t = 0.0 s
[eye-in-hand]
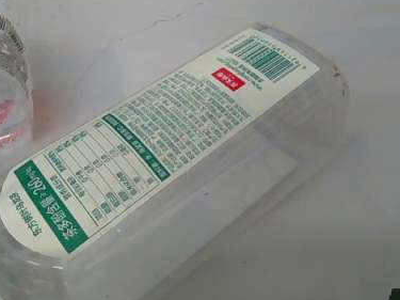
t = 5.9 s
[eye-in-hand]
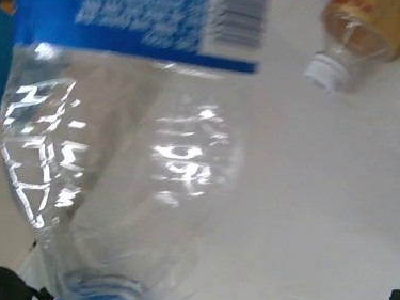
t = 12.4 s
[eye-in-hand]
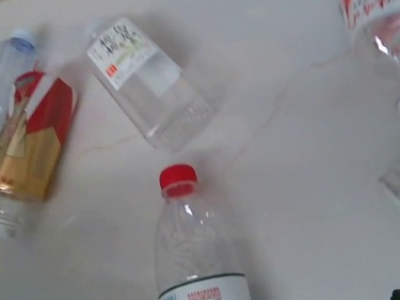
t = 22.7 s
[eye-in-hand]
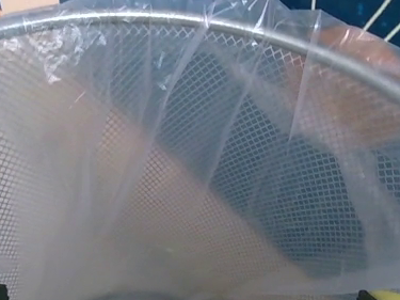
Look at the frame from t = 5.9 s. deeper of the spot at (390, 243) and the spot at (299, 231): The spot at (299, 231).
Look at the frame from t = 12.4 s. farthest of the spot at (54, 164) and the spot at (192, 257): The spot at (54, 164).
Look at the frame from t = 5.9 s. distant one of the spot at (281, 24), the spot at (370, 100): The spot at (281, 24).
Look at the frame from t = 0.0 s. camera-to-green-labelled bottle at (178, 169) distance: 13.2 centimeters.
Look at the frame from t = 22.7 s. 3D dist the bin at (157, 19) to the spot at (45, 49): 4.8 centimeters.
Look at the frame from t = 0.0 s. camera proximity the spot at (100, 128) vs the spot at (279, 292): The spot at (100, 128).
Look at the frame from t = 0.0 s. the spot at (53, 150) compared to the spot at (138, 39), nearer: The spot at (53, 150).
